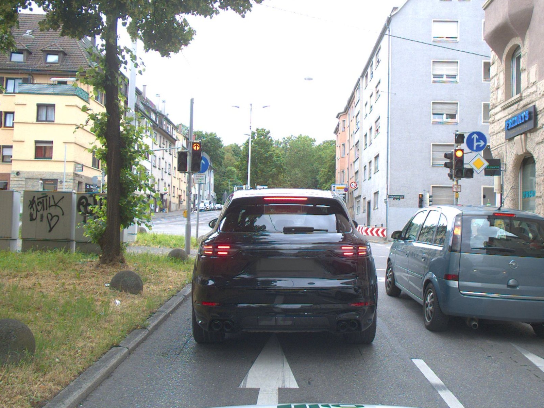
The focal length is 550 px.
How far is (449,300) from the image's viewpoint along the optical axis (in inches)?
262

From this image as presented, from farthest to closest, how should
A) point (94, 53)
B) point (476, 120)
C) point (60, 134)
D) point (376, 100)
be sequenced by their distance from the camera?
point (60, 134) > point (376, 100) > point (476, 120) > point (94, 53)

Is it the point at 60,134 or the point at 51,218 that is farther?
the point at 60,134

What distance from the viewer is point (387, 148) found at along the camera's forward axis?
36597 millimetres

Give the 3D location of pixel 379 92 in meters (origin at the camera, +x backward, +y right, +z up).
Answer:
(-40.06, 7.94, 7.81)

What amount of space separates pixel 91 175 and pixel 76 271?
4539 centimetres

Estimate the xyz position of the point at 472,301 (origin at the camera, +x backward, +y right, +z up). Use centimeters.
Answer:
(-641, 237, -109)

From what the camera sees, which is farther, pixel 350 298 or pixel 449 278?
pixel 449 278

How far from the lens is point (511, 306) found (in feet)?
20.7

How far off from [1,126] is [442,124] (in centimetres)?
3879

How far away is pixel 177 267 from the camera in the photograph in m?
11.0

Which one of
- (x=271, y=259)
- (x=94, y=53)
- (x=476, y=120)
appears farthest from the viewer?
(x=476, y=120)

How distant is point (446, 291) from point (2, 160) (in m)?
51.5

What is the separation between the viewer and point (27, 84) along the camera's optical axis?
166ft

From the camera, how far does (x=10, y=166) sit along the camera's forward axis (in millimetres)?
46830

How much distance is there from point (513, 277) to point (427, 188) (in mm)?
30825

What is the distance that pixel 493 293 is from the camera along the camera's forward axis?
6.35 m

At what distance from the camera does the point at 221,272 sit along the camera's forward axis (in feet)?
17.1

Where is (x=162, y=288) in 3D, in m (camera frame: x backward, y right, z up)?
(-8.28, -1.64, -1.20)

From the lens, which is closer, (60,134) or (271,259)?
(271,259)

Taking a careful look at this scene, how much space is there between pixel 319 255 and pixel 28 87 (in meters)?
51.9

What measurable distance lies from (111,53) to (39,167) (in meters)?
40.6

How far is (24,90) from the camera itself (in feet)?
156
